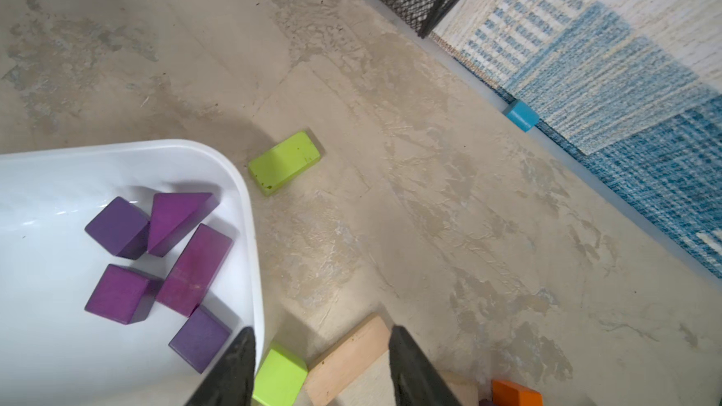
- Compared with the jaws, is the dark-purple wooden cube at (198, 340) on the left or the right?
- Left, that's it.
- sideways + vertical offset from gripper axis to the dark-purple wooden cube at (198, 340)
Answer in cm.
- You'd move 9.0 cm to the left and 8.9 cm down.
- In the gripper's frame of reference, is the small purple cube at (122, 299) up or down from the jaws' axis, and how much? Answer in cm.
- The up/down offset of the small purple cube at (122, 299) from the tool axis, in gripper coordinates, is 5.6 cm down.
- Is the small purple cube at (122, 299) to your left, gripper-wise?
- Yes.
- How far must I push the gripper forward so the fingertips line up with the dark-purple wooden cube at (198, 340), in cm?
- Estimated 6.8 cm.
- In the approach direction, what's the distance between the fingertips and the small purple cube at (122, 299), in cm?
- That'd be 7.2 cm.
